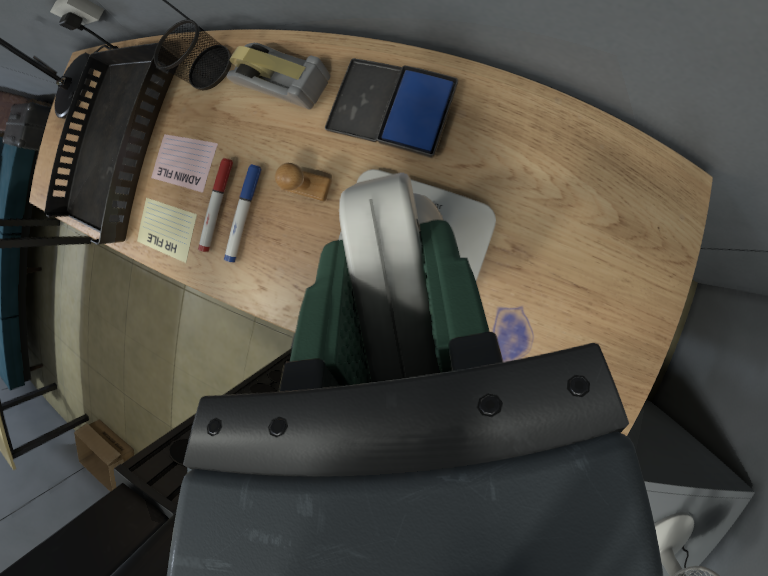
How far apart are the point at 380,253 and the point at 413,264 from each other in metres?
0.011

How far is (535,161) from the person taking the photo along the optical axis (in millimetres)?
374

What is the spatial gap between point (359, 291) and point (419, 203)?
0.149 m

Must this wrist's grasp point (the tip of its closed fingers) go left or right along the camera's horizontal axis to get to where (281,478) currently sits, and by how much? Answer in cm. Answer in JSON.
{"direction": "left", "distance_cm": 2.4}

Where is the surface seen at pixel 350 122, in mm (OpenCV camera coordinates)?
(-42, -210, 400)

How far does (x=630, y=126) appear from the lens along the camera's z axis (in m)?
0.343

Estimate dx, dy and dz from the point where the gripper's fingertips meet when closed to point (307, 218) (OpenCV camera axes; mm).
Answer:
(-102, -81, 295)

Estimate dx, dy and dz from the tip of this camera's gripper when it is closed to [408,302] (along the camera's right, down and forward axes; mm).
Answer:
(3, 12, -26)

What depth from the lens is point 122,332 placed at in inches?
58.80

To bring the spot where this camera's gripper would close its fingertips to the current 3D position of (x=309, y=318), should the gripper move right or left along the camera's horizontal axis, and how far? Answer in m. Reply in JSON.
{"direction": "left", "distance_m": 0.025}

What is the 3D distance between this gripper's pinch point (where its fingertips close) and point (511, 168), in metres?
0.321

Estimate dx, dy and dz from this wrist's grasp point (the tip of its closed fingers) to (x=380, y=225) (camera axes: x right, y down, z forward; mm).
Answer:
(-5, -12, -26)

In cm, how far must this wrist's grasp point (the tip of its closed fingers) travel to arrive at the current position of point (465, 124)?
33.1

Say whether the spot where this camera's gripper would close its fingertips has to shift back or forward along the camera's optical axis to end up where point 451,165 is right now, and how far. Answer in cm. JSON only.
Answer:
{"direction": "forward", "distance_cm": 26.0}

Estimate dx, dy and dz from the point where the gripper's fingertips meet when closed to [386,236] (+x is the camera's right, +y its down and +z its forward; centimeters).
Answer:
(-0.4, -0.8, -2.6)

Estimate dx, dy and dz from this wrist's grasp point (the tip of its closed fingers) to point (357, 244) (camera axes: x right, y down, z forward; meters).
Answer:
(-0.013, -0.006, -0.025)

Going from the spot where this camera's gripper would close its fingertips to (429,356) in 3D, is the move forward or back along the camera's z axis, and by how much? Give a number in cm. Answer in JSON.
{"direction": "back", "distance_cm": 2.6}

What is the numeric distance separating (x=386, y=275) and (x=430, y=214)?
14.5cm

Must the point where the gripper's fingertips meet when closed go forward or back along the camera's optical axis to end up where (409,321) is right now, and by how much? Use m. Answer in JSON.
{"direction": "back", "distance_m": 0.026}

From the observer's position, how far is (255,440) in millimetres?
65
